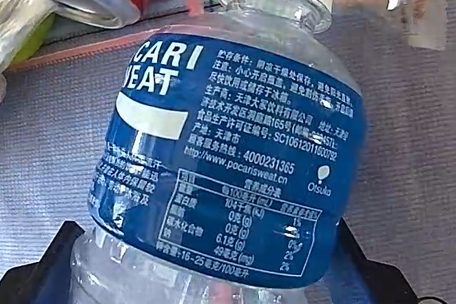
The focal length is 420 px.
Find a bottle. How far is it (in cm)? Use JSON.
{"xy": [234, 138], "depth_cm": 8.3}
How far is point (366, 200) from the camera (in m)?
0.134
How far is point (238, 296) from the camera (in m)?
0.086
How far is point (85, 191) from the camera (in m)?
0.160
